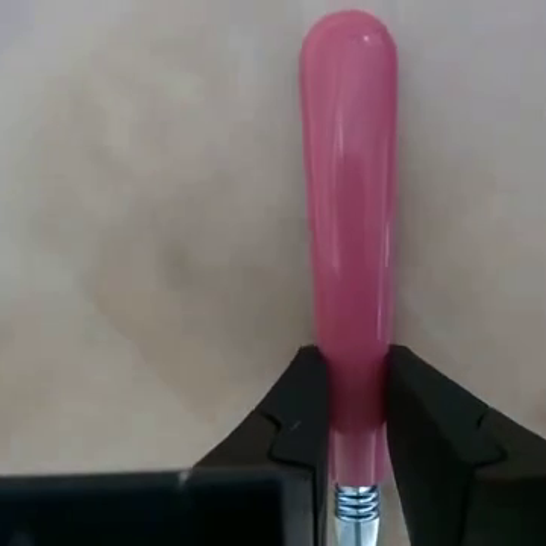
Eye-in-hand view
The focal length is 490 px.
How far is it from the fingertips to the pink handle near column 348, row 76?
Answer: 2.3 in
